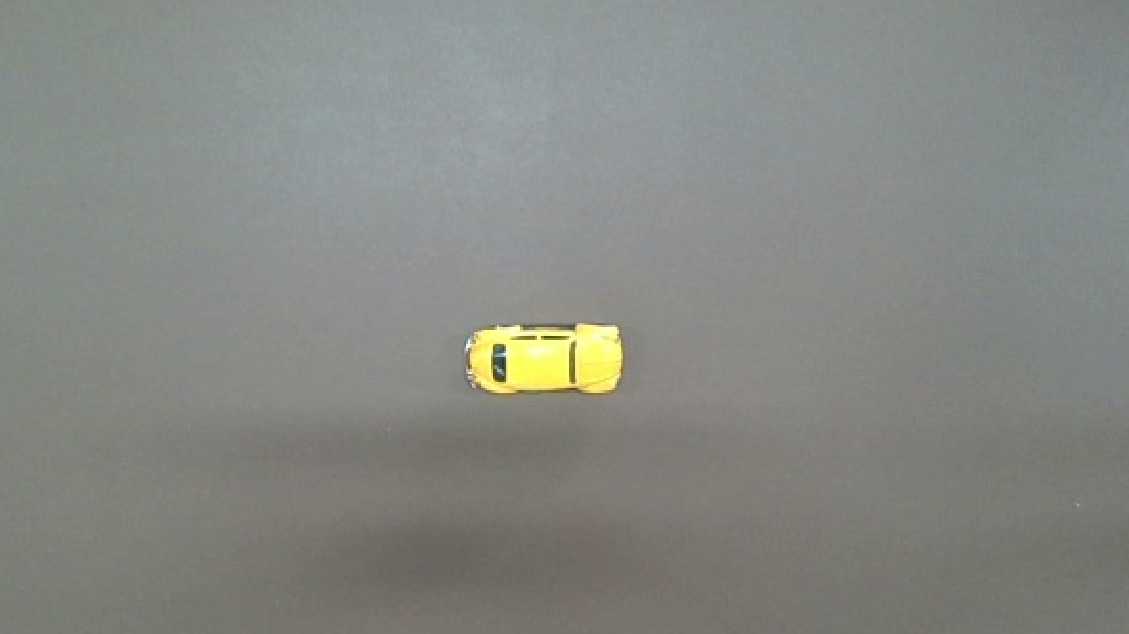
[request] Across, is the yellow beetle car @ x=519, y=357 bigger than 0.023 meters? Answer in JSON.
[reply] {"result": true}
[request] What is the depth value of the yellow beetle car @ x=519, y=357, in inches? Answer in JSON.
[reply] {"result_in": 21.7}
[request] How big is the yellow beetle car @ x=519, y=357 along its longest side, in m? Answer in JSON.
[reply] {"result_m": 0.107}
